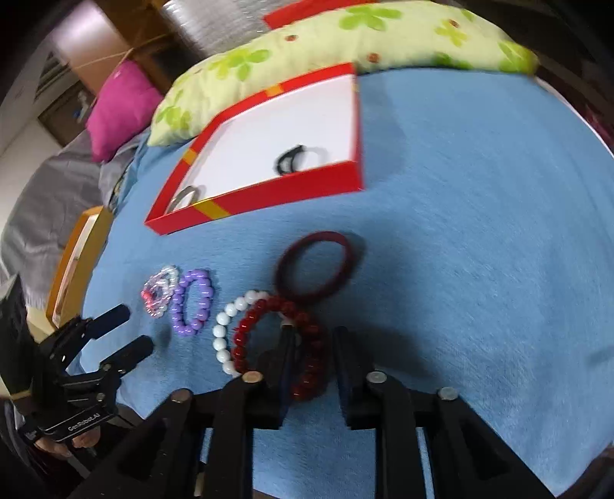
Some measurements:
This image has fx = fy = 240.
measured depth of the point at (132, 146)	0.58m
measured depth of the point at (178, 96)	0.35m
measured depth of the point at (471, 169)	0.14m
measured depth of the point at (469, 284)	0.11m
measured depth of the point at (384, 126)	0.19m
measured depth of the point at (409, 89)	0.22m
